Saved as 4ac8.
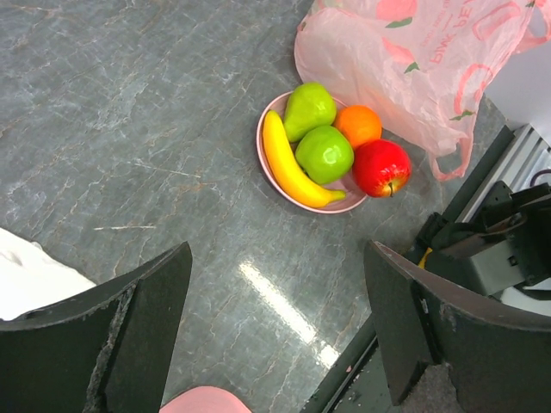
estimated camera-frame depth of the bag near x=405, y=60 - 462 millimetres
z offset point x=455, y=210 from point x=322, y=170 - 158 millimetres
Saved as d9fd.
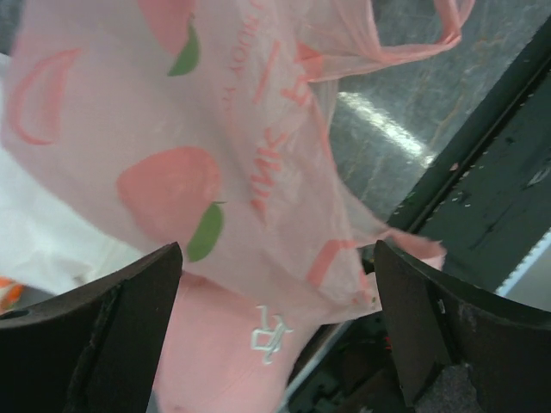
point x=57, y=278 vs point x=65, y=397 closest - point x=65, y=397
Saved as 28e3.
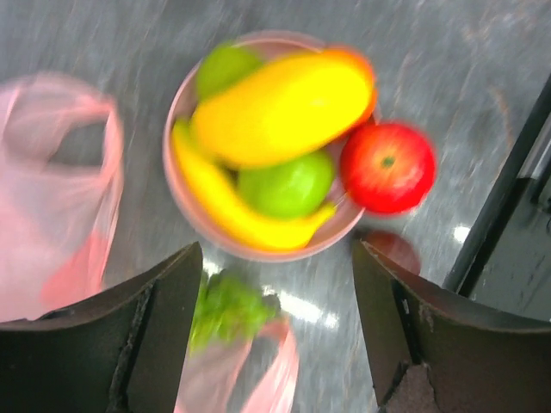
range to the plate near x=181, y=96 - 285 millimetres
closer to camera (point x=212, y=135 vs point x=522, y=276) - point x=212, y=135
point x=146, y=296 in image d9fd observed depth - 110 millimetres
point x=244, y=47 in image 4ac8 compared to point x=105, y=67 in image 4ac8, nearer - point x=105, y=67 in image 4ac8
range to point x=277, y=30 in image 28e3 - 318 millimetres
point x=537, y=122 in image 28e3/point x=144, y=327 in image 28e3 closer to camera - point x=144, y=327 in image 28e3
